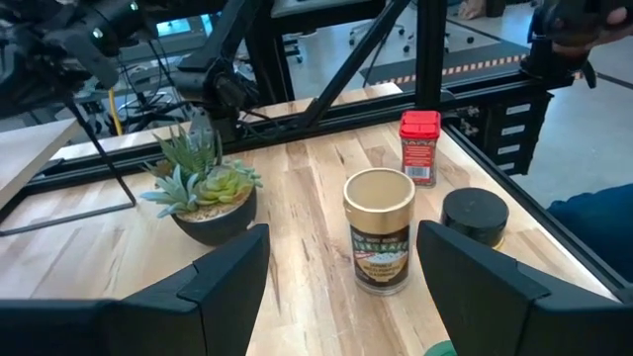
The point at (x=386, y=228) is 3.7 in above the table.
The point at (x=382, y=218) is 4.1 in above the table.
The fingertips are 7.8 in off the table.
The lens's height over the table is 11.0 in.
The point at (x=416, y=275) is 0.0 in above the table.
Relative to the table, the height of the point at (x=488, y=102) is 0.6 in.
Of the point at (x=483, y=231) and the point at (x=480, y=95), the point at (x=480, y=95) is lower.
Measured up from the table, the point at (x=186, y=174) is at 3.7 in.
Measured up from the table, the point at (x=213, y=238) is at 1.1 in.
